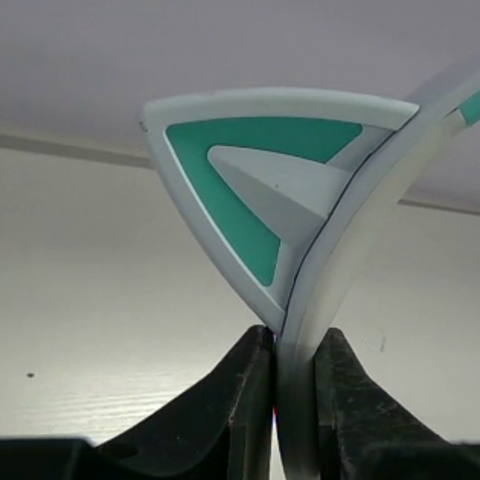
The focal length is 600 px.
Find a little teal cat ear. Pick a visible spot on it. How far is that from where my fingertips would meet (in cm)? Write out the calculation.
Where the fingertips would meet: at (294, 337), depth: about 14.9 cm
Little teal cat ear: at (255, 163), depth: about 11.2 cm
Ahead = object depth - fingertip depth = 11.2 - 14.9 = -3.7 cm
Right of the fingertips: about -0.6 cm
Down from the fingertips: about -3.6 cm
Straight-line distance = sqrt(ahead^2 + right^2 + down^2) = sqrt((-3.7)^2 + (-0.6)^2 + (-3.6)^2) = 5.2 cm
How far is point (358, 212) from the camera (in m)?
0.114
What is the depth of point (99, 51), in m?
0.487
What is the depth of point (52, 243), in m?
0.531
